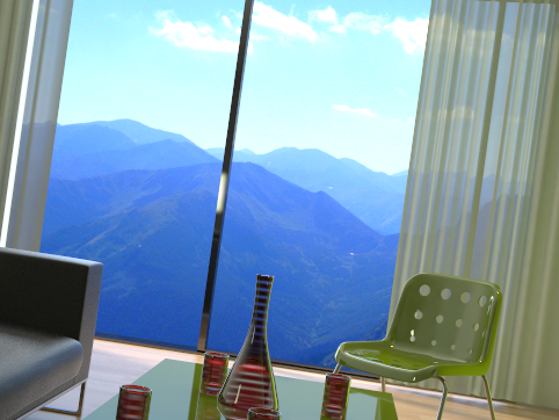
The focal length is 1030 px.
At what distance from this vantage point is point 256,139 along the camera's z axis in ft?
40.7

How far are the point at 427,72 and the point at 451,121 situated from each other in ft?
1.05

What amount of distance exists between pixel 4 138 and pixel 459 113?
2.73m

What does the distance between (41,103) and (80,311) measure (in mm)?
2570

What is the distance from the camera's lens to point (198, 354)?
6.20 m

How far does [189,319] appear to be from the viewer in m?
12.4

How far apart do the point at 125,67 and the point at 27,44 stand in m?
6.10

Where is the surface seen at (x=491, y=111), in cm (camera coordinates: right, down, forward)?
(122, -57, 598)

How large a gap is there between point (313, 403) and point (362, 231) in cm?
917

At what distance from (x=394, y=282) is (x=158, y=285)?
22.0 feet

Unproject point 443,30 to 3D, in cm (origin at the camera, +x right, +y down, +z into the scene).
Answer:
(95, -104, 600)

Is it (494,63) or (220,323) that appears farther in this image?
(220,323)

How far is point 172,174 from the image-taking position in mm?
12347

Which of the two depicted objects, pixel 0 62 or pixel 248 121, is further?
pixel 248 121

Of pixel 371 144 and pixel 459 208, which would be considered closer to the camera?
pixel 459 208

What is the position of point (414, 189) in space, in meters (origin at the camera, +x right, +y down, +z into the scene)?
(0.79, -0.12, 6.03)

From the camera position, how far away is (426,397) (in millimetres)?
5826

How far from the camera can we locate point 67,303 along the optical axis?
3.90 meters

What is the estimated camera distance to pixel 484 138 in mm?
5976

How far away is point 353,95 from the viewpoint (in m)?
12.4

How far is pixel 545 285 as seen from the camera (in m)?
5.94
